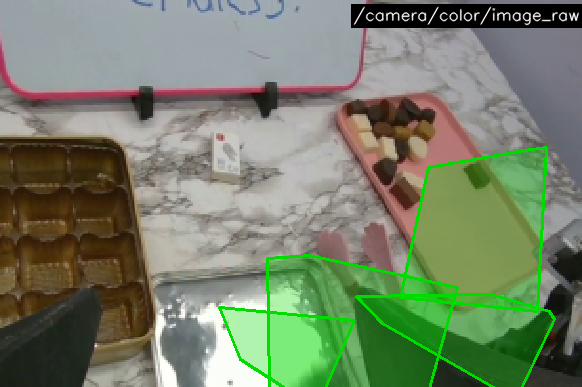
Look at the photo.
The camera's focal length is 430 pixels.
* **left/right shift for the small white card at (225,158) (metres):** 0.013 to the left
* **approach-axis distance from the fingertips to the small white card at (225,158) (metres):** 0.282
